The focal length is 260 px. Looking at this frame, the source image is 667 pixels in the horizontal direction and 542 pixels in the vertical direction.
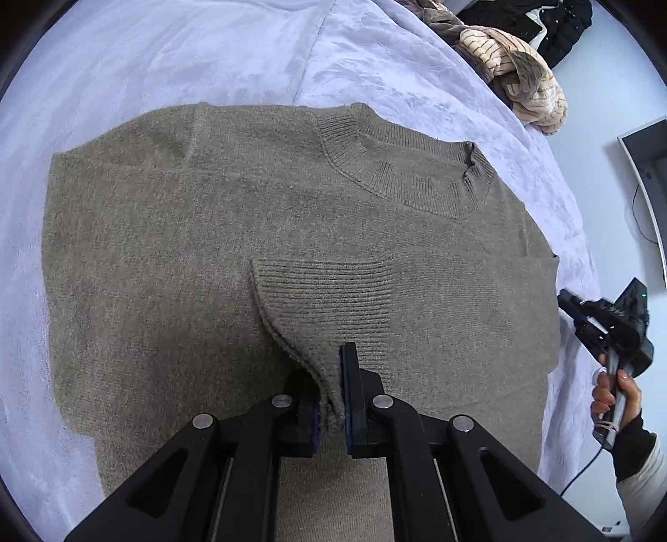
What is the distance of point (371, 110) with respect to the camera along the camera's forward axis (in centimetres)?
17.2

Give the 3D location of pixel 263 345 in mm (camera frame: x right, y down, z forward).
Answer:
(-34, 30, 115)

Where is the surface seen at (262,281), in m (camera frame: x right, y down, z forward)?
(-0.035, 0.000, 0.121)

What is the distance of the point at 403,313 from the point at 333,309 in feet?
0.14

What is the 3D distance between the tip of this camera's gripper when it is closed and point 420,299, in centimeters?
6.3

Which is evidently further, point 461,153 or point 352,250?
point 461,153

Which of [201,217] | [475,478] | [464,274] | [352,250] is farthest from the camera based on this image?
[464,274]

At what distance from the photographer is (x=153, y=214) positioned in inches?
4.03

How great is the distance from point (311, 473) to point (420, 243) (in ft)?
0.52

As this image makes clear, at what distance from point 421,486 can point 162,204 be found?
0.497 feet

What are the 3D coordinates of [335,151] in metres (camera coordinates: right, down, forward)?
(0.000, -0.085, 0.154)

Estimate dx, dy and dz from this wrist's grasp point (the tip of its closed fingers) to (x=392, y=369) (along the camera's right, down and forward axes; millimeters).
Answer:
(32, 15, 7)

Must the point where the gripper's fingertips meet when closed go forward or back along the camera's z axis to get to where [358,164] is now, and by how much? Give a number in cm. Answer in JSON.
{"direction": "forward", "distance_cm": 3.0}

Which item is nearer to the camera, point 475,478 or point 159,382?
point 475,478

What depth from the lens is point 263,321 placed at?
117mm

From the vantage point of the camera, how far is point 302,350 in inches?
4.61

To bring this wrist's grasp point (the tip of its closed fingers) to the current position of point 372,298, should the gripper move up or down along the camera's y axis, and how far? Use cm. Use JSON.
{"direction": "up", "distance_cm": 2.5}

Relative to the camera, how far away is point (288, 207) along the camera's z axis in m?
0.13

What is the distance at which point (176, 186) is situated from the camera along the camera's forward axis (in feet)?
0.36

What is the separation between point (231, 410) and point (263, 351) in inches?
1.32

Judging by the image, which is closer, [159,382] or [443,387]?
[159,382]

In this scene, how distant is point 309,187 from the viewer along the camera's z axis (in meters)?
0.14

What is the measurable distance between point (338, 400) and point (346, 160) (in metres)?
0.14

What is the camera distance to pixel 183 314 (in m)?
0.10

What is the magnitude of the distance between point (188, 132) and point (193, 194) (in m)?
0.05

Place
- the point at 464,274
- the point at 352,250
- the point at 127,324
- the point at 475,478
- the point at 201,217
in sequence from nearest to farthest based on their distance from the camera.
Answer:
1. the point at 475,478
2. the point at 127,324
3. the point at 201,217
4. the point at 352,250
5. the point at 464,274

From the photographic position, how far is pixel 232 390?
10.5 cm
